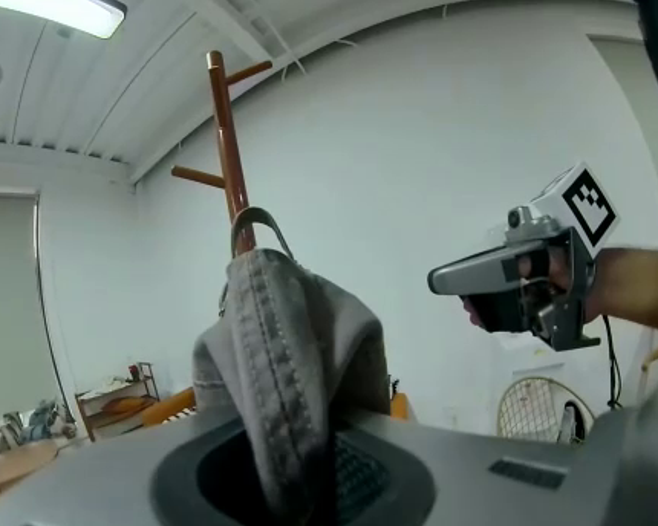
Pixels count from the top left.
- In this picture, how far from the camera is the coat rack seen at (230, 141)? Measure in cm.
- Approximately 34 cm.
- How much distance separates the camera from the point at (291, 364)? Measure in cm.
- Approximately 7 cm.
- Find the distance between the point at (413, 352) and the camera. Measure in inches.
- Approximately 48 in.
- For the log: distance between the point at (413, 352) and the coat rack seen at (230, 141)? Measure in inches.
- Approximately 51 in.
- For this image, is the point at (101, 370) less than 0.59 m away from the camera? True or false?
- False.
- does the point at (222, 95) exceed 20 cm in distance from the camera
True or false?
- True.
